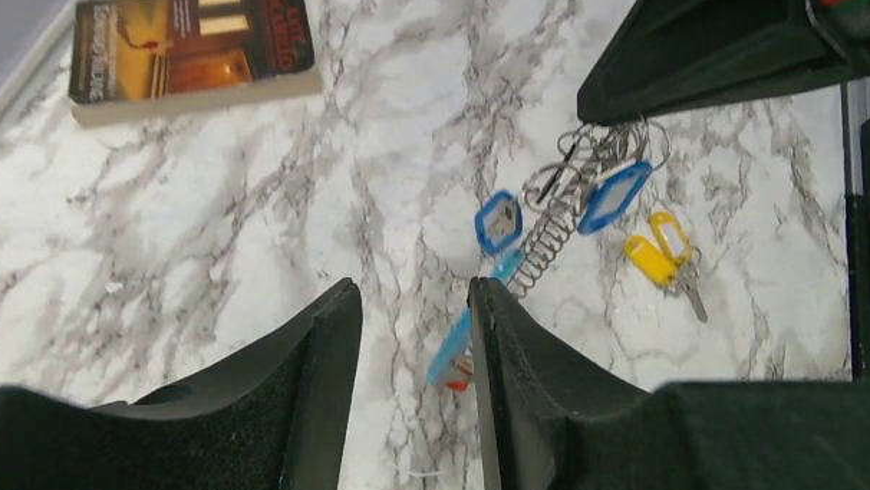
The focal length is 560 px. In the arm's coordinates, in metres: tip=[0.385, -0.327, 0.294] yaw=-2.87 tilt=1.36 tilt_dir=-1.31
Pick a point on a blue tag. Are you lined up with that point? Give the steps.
Blue tag: at (607, 201)
Going straight down, the gripper lands at: (405, 429)
Gap right in the image ≈ 0.071 m
Gap up in the image ≈ 0.049 m
Image right, in the arm's axes = (cos(yaw), sin(yaw)) = (cos(-2.87), sin(-2.87)) = (-0.963, -0.268)
Image up, in the arm's axes = (-sin(yaw), cos(yaw)) = (0.268, -0.963)
Move = gap right × image right + gap up × image up = 0.071 × (-0.963, -0.268) + 0.049 × (0.268, -0.963) = (-0.055, -0.066) m
New position = tip + move = (0.385, -0.327) + (-0.055, -0.066) = (0.330, -0.393) m
Distance to move = √((-0.055)² + (-0.066)²) = 0.086 m
Lined up (within 0.02 m)? 0.086 ≥ 0.02, so no
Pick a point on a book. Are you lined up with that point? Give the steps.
Book: at (200, 48)
Going straight down, the gripper lands at: (405, 429)
Gap right in the image ≈ -0.185 m
Gap up in the image ≈ 0.304 m
Image right, in the arm's axes = (cos(yaw), sin(yaw)) = (cos(-2.87), sin(-2.87)) = (-0.963, -0.268)
Image up, in the arm's axes = (-sin(yaw), cos(yaw)) = (0.268, -0.963)
Move = gap right × image right + gap up × image up = -0.185 × (-0.963, -0.268) + 0.304 × (0.268, -0.963) = (0.260, -0.243) m
New position = tip + move = (0.385, -0.327) + (0.260, -0.243) = (0.645, -0.570) m
Distance to move = √(0.260² + (-0.243)²) = 0.356 m
Lined up (within 0.02 m)? 0.356 ≥ 0.02, so no
